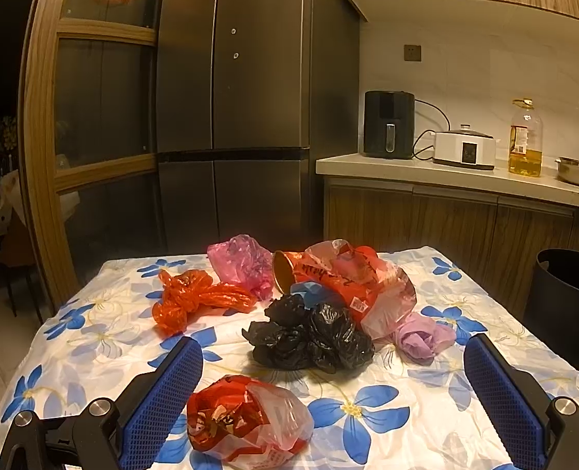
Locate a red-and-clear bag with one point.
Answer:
[247,423]

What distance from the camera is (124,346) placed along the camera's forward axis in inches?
13.67

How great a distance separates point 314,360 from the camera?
12.32 inches

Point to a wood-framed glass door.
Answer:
(96, 96)

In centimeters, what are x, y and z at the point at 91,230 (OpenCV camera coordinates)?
(-83.8, -3.1, 115.4)

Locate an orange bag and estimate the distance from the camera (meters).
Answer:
[194, 300], 0.413 meters

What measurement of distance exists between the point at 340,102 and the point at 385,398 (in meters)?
1.23

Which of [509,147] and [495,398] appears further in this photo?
[509,147]

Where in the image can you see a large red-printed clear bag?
[359,281]

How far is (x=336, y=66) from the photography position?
1161 millimetres

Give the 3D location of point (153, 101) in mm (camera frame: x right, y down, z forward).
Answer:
(-631, -605, 1270)

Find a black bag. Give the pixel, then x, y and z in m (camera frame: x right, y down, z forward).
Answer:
(310, 339), at (0.020, 0.106, 0.312)

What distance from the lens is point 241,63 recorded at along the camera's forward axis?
3.252 ft

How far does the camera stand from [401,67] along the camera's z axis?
1359 mm

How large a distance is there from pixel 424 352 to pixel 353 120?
1.34 meters

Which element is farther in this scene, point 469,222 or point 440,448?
point 469,222

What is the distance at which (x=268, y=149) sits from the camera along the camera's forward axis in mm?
1044

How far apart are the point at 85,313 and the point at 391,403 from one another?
45.0 centimetres

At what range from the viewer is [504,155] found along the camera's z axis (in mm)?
1242

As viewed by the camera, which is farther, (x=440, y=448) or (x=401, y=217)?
(x=401, y=217)

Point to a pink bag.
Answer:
(241, 263)

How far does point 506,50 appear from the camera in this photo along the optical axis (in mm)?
1085

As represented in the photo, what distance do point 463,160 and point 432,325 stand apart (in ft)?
3.21
